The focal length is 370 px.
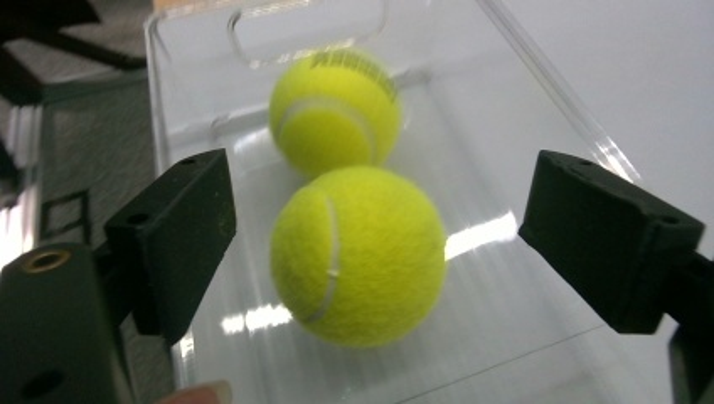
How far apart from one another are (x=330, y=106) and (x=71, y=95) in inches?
51.63

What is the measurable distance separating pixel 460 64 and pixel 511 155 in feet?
0.252

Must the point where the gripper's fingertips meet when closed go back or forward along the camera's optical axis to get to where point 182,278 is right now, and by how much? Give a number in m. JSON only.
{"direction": "back", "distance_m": 0.032}

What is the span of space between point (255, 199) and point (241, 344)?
7.6 centimetres

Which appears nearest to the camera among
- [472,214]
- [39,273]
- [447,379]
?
[39,273]

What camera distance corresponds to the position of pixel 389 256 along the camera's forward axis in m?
0.127

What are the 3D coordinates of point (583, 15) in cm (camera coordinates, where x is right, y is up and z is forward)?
(17.2, 14.1, 27.5)

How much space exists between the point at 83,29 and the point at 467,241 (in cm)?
158.2

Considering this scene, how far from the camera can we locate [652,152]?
221mm

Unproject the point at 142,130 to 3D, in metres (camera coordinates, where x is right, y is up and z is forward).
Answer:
(-0.627, 0.210, 1.060)

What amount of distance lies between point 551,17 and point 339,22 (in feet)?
0.525

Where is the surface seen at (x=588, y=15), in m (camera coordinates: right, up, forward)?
(0.176, 0.141, 0.275)

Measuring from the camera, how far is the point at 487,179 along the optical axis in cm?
20.9

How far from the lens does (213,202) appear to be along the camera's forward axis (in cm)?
8.8

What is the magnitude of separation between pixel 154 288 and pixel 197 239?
0.016 m

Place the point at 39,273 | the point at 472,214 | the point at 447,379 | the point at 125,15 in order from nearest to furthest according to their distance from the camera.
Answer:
the point at 39,273
the point at 447,379
the point at 472,214
the point at 125,15

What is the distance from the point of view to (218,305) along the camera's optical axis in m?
0.176

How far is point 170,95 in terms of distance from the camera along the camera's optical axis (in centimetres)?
23.9

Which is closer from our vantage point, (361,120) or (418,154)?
(361,120)

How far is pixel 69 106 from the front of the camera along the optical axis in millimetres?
1094

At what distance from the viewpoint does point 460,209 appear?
0.200 metres

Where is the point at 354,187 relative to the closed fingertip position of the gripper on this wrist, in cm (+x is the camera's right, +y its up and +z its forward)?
(-0.6, 0.1, 2.7)

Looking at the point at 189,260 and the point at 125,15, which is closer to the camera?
the point at 189,260

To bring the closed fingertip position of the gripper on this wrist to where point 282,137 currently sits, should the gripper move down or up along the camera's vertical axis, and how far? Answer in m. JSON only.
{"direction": "up", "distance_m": 0.028}

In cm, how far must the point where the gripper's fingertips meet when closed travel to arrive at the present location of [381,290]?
4.0

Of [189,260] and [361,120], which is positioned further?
[361,120]

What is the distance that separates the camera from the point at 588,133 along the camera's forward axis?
225mm
